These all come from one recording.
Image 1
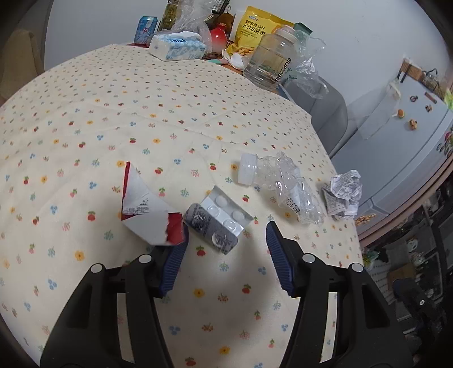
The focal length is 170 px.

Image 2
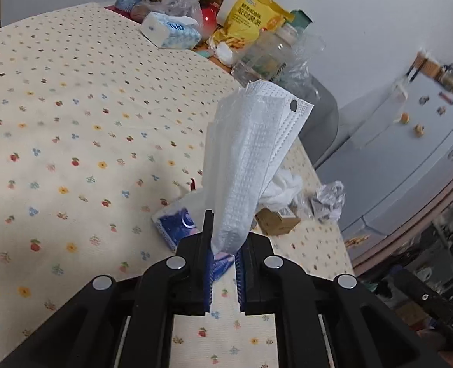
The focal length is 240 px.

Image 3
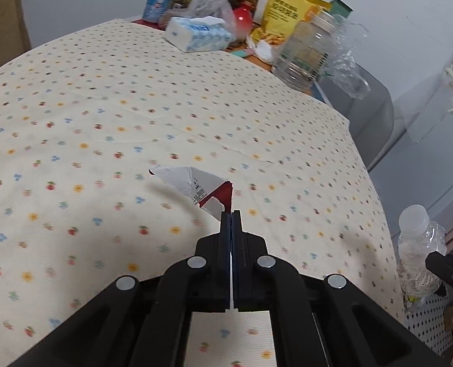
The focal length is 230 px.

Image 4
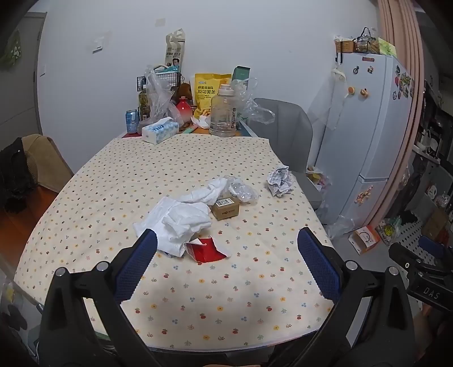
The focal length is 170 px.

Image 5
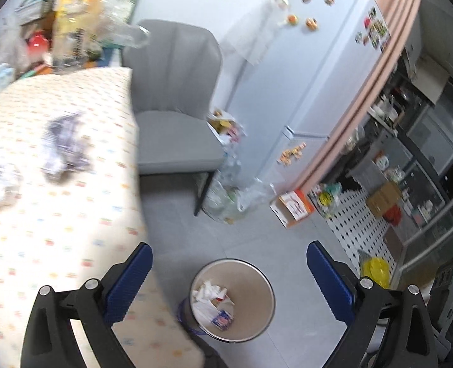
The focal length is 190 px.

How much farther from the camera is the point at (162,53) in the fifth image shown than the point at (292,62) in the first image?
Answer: 30.3 cm.
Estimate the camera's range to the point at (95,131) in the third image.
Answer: 20.1 cm.
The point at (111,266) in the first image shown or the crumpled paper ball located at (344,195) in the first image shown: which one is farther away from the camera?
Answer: The crumpled paper ball located at (344,195) in the first image shown.
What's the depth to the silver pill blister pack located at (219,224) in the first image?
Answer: 12.6 cm.
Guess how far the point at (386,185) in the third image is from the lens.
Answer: 108.7 cm.
